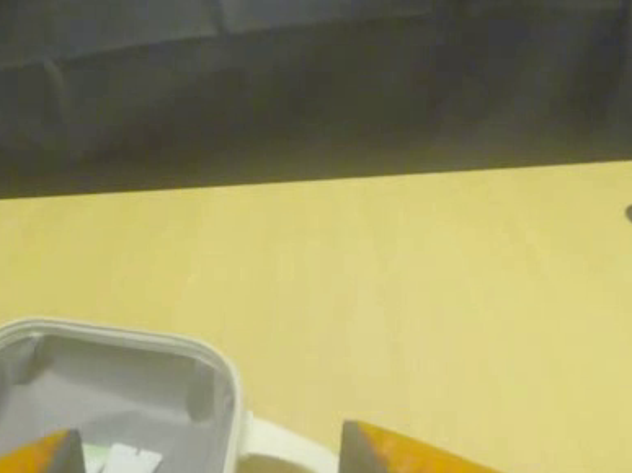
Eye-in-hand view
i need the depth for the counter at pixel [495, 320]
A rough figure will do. Its depth is about 0.42 m.
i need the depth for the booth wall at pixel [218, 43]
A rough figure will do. Its depth is about 0.68 m.
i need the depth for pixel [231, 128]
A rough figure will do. Its depth is about 0.75 m.
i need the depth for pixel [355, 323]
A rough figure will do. Its depth is about 0.43 m.
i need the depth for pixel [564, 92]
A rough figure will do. Its depth is about 0.70 m.
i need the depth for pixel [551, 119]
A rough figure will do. Its depth is about 0.73 m.
